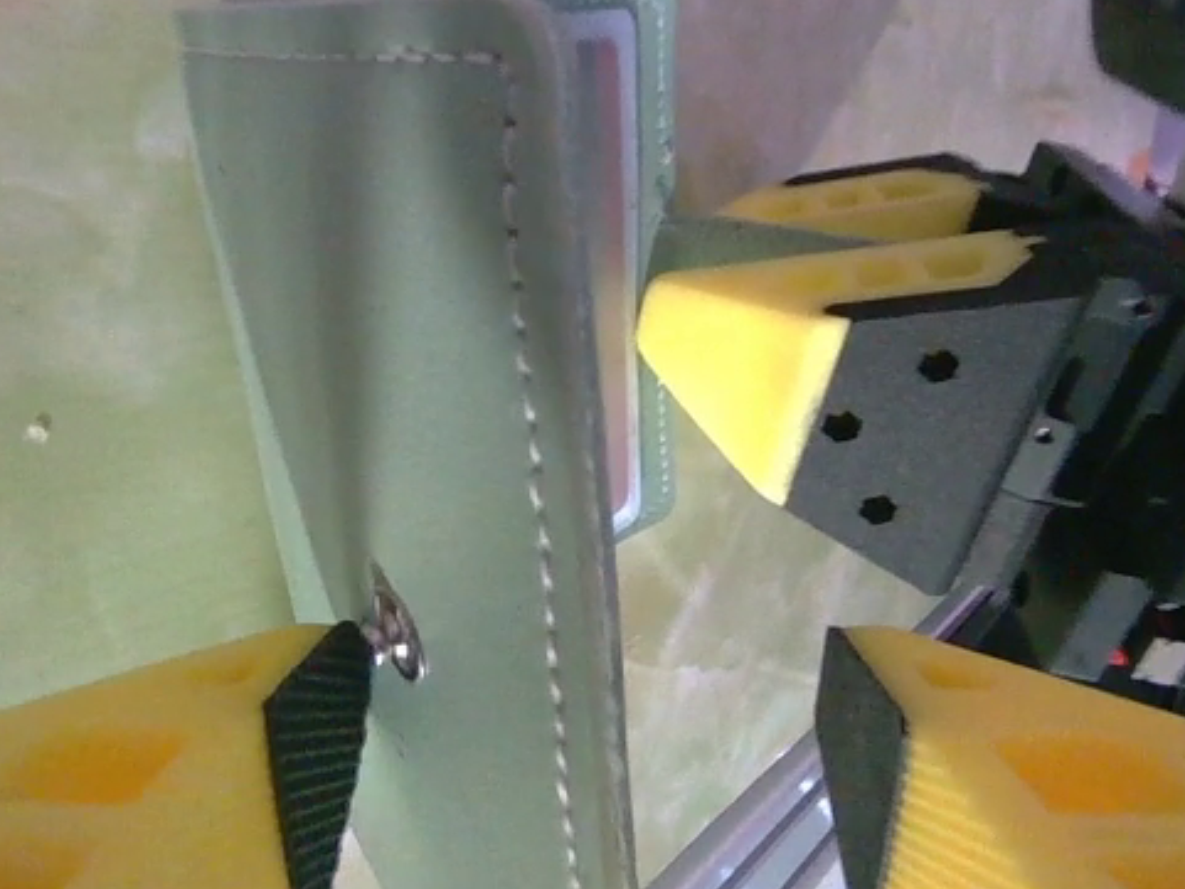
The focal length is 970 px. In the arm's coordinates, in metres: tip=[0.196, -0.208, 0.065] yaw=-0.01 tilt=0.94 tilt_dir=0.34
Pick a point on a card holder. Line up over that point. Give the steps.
Card holder: at (405, 358)
Going straight down, the gripper lands at: (323, 498)
Gap right in the picture: about -0.009 m (measured in the arm's xy plane; from this camera angle, the point appears right of the landing spot)
Gap up in the picture: about 0.025 m
Picture right, in the arm's axes = (cos(yaw), sin(yaw)) = (cos(-0.01), sin(-0.01)) = (1.000, -0.010)
Picture up, in the arm's axes = (-sin(yaw), cos(yaw)) = (0.010, 1.000)
Move = gap right * picture right + gap up * picture up = -0.009 * (1.000, -0.010) + 0.025 * (0.010, 1.000) = (-0.009, 0.025) m
New position = tip + move = (0.196, -0.208) + (-0.009, 0.025) = (0.187, -0.183) m
Length of the move = sqrt((-0.009)^2 + 0.025^2) = 0.027 m
Lined up to begin with (within 0.02 m)? 0.027 >= 0.02, so no
